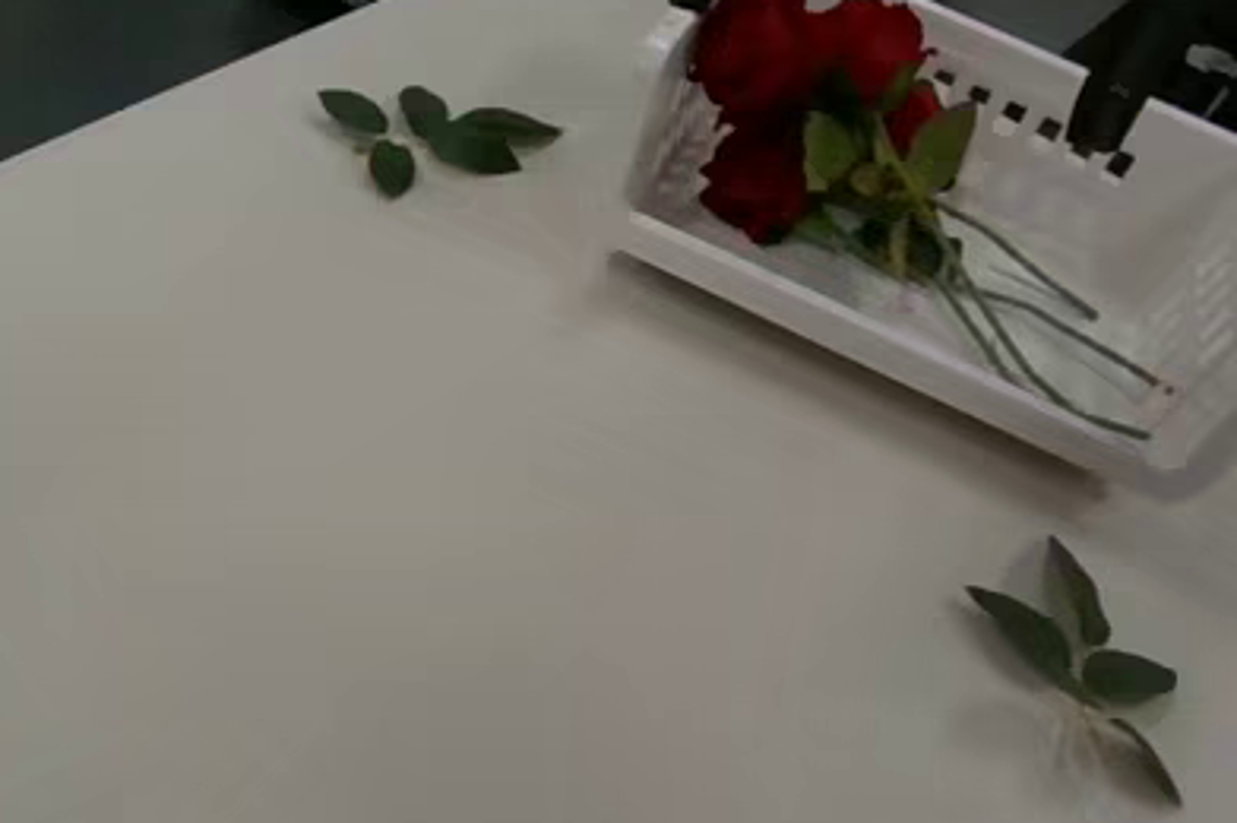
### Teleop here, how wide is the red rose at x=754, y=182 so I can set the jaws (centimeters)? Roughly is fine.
6 centimeters

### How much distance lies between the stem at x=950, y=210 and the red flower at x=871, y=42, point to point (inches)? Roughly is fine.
7 inches

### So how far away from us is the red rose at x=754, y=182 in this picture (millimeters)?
729 millimeters

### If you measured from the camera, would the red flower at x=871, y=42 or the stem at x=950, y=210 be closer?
the red flower

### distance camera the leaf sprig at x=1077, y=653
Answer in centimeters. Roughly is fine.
59 centimeters

